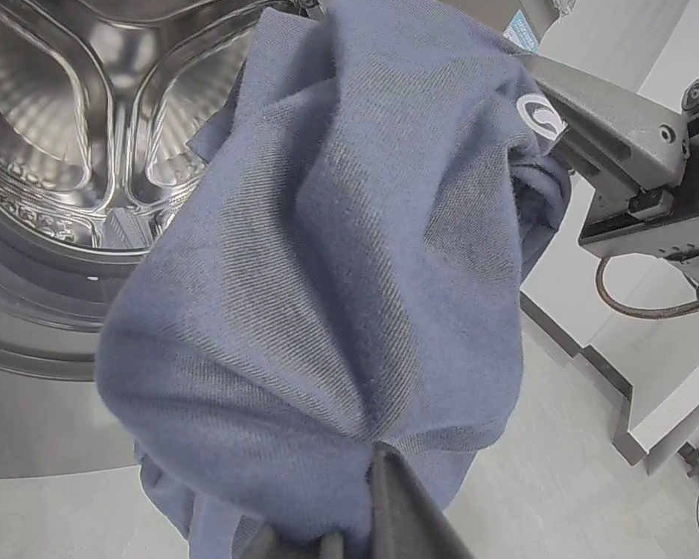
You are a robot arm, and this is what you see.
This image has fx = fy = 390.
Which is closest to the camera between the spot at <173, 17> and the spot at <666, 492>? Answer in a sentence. Looking at the spot at <173, 17> and the spot at <666, 492>, the camera sits closer to the spot at <173, 17>.
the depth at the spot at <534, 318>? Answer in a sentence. From the viewpoint of this photo, the spot at <534, 318> is 2379 millimeters away.
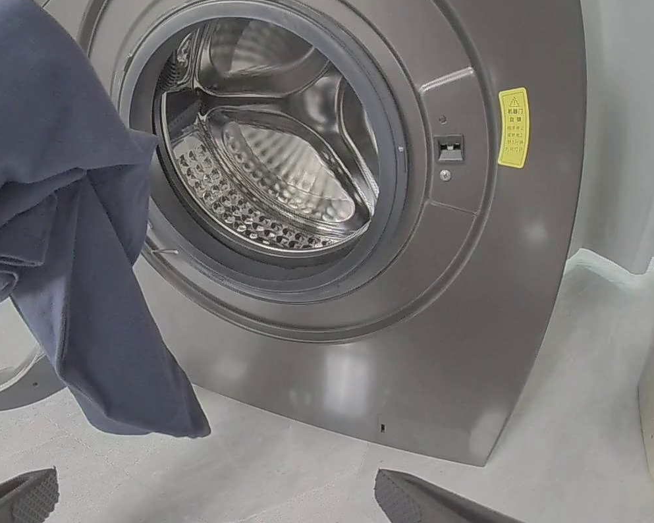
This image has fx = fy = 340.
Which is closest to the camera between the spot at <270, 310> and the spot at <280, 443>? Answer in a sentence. Looking at the spot at <270, 310> and the spot at <280, 443>, the camera sits closer to the spot at <270, 310>.
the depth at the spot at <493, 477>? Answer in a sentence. From the viewpoint of this photo, the spot at <493, 477> is 481 millimeters away.
